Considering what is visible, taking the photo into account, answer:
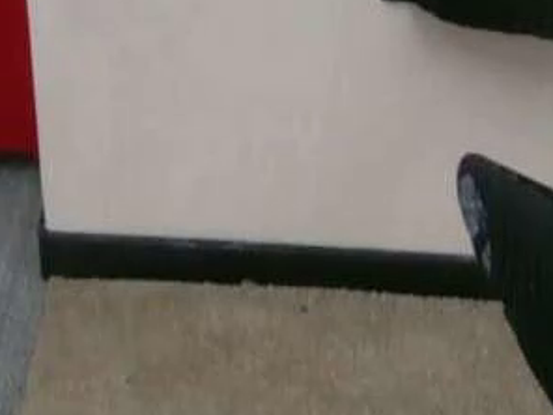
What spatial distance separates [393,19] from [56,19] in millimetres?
360

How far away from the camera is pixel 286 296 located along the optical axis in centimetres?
80.7

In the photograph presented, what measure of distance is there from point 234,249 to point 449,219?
268 millimetres

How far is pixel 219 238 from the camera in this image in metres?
0.779

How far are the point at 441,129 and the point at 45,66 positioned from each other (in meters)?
0.458

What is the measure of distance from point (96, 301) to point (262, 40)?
327mm

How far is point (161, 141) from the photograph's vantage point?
2.302ft

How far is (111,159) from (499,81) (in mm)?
447

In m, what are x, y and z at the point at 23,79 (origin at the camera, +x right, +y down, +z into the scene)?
(-0.349, -0.133, 0.783)

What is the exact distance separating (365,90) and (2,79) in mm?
480

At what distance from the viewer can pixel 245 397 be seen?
0.708 m

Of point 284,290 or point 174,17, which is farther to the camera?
point 284,290

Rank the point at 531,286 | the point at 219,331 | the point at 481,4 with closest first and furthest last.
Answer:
the point at 531,286 < the point at 481,4 < the point at 219,331

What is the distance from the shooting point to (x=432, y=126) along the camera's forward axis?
2.406 feet

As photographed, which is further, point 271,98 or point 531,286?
point 271,98

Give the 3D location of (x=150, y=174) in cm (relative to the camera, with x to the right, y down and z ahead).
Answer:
(-15.4, -3.0, 72.1)

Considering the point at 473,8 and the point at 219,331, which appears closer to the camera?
the point at 473,8

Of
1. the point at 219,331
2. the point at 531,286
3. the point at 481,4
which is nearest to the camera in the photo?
the point at 531,286

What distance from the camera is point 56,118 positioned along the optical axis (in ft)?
2.196

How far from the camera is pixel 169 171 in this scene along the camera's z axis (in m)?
0.722

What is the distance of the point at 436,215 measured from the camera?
0.799 m

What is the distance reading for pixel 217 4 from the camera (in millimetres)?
631

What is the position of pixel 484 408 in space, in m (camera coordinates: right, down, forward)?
(0.237, 0.174, 0.762)
